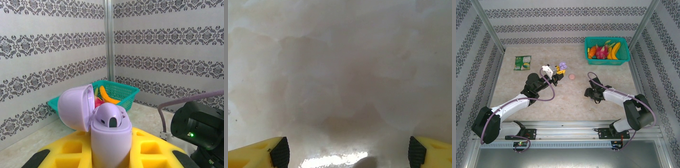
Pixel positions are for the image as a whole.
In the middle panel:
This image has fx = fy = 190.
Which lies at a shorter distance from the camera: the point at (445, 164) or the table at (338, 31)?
point at (445, 164)
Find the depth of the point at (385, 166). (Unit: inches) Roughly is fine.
4
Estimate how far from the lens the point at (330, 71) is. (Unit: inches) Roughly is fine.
4
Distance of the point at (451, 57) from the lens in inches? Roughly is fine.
3
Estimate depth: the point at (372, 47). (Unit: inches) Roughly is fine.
4
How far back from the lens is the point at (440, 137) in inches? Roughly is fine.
3
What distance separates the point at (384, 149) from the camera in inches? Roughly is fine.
4
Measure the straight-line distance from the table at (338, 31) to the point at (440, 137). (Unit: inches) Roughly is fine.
3
